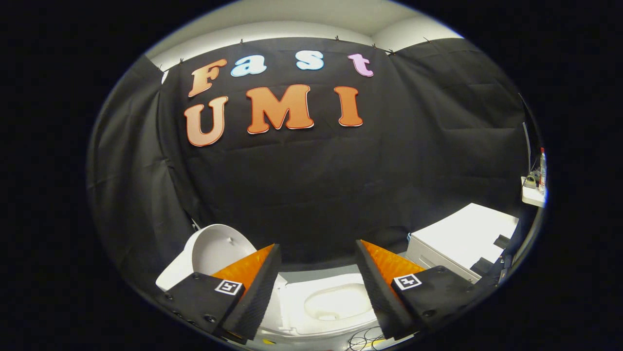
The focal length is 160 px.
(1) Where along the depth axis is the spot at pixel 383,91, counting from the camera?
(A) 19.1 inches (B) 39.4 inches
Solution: B
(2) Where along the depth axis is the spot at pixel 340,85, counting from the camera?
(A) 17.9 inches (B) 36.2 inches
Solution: B
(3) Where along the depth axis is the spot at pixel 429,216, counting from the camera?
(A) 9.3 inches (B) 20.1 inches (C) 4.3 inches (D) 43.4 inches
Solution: D
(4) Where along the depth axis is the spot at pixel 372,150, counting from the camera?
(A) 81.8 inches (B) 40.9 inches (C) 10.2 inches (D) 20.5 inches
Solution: B
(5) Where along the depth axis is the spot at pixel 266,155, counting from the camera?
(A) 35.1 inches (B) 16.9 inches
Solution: A
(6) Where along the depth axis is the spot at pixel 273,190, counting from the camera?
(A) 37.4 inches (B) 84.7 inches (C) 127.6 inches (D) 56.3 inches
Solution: A
